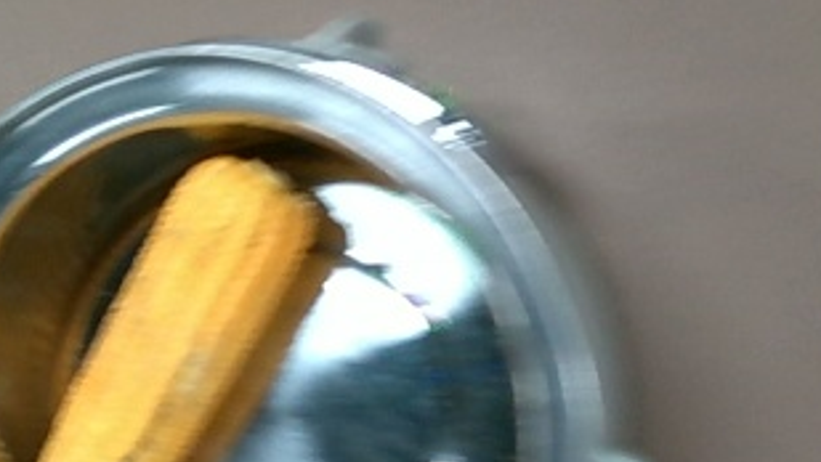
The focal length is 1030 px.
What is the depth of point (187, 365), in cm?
34.9
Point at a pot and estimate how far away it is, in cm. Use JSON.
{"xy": [235, 439], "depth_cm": 38.9}
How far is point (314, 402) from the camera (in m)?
0.382
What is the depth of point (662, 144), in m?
0.402
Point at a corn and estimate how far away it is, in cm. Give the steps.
Position in the image: (179, 349)
Opposite edges: (101, 321), (257, 401)
Size in pixels = sqrt((257 - 101)^2 + (401 - 321)^2) = 175 px
Physical size ≈ 6.4 cm
Depth = focal length * physical size / size in pixels = 1030 * 6.4 / 175 = 37.7 cm
